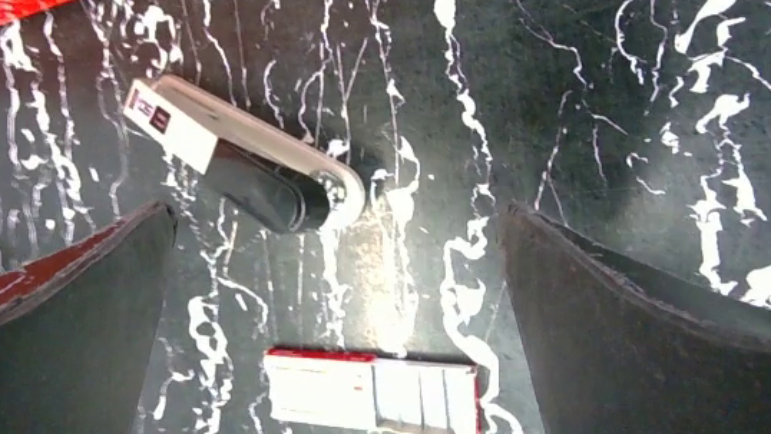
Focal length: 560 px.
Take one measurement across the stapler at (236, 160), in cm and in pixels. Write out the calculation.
True size ≈ 15.1 cm
Opposite edges: (126, 102), (353, 221)
Size in pixels = √((353 − 126)² + (221 − 102)²) = 256 px
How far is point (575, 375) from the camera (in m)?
0.10
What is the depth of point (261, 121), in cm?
33.7
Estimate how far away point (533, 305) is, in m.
0.12
